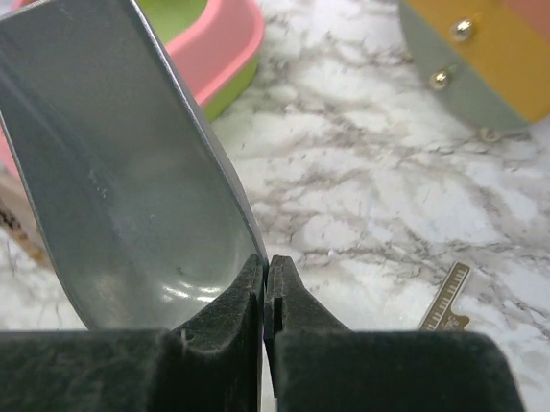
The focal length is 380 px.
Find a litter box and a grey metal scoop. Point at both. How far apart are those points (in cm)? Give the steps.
Litter box: pixel (206, 23), depth: about 39.8 cm
Grey metal scoop: pixel (136, 194), depth: about 15.3 cm
Gap in the image plane: about 19.6 cm
Depth gap = 39.8 - 15.3 = 24.5 cm
Straight-line distance = sqrt(gap in the image plane^2 + depth gap^2) = sqrt(19.6^2 + 24.5^2) = 31.4 cm
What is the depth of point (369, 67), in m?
0.52
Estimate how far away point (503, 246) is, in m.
0.44
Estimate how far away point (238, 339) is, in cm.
7.0
